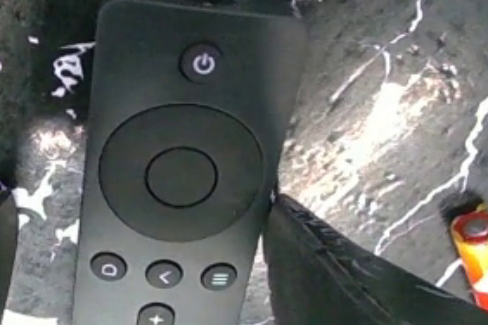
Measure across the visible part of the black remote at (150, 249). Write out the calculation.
Real span ≈ 3.7 cm
Edge pixels: (78, 241), (253, 262)
Span in pixels = √((253 - 78)² + (262 - 241)²) = 176 px
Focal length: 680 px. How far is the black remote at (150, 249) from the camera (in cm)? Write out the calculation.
Depth = focal length · real span / span in pixels = 680 · 3.7 / 176 = 14.3 cm
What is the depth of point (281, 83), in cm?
12.5
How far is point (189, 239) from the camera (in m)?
0.139
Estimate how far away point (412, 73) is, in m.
0.140
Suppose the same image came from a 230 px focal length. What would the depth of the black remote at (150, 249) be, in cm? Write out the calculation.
Depth = focal length · real span / span in pixels = 230 · 3.7 / 176 = 4.8 cm
